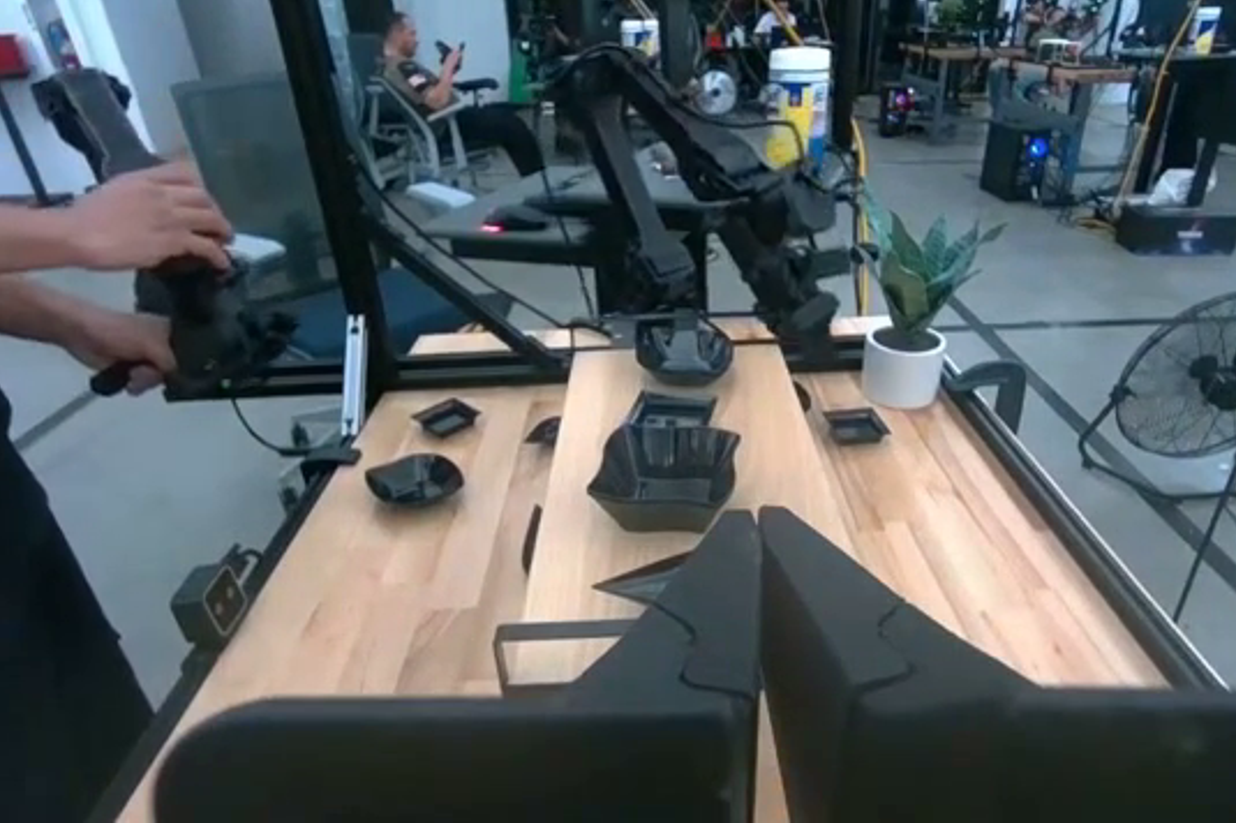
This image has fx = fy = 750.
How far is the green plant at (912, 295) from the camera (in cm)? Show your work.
Physical size: about 14.3 cm
Edges: (901, 346), (929, 227)
Apparent size = sqrt((929 - 901)^2 + (346 - 227)^2) = 122 px
Depth = focal length * physical size / apparent size = 750 * 14.3 / 122 = 87.9 cm
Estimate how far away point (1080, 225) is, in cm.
446.5
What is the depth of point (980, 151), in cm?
599.4
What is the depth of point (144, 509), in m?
2.114
